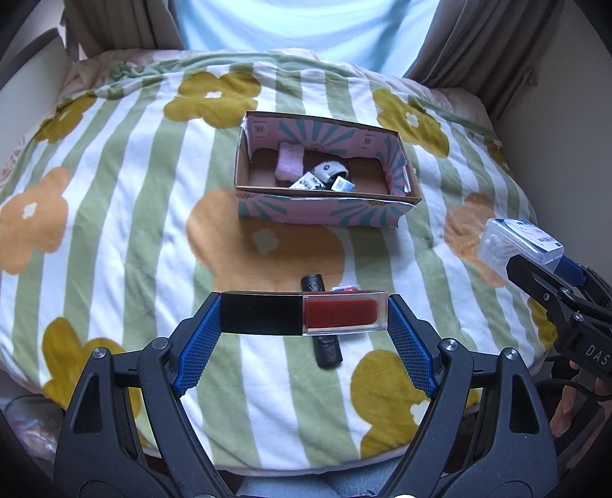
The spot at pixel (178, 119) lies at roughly 0.44 metres from the camera.
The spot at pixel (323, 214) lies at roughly 0.41 metres from the camera.
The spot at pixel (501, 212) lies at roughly 0.54 metres from the camera.
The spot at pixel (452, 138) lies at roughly 0.60 metres from the camera.
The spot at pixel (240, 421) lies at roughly 0.24 metres from the camera.
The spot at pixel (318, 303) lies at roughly 0.10 metres from the camera.
